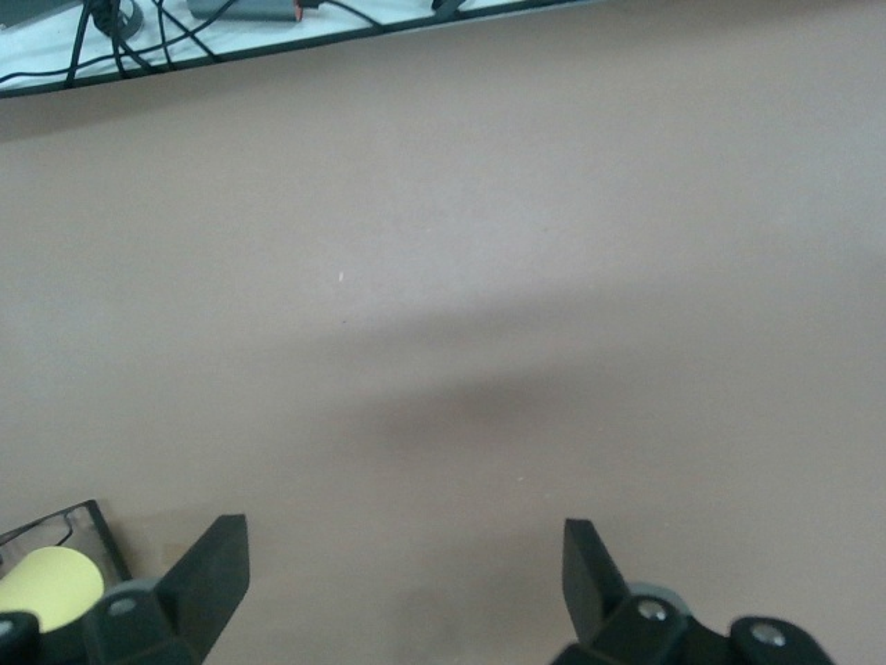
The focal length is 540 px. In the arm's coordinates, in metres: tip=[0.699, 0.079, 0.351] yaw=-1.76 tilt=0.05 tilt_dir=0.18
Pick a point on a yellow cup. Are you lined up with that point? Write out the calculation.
Yellow cup: pixel (49, 588)
Spot straight below the gripper: (438, 371)
Error right in the picture ≈ -0.314 m
Error up in the picture ≈ -0.160 m
Picture right, in the arm's axes = (cos(yaw), sin(yaw)) = (cos(-1.76), sin(-1.76)) = (-0.188, -0.982)
Picture up, in the arm's axes = (-sin(yaw), cos(yaw)) = (0.982, -0.188)
Move = error right × picture right + error up × picture up = -0.314 × (-0.188, -0.982) + (-0.160) × (0.982, -0.188) = (-0.098, 0.338) m
Target = tip + move = (0.699, 0.079) + (-0.098, 0.338) = (0.601, 0.417) m
Length of the move = √((-0.098)² + 0.338²) = 0.352 m
Lined up (within 0.02 m)? 0.352 ≥ 0.02, so no
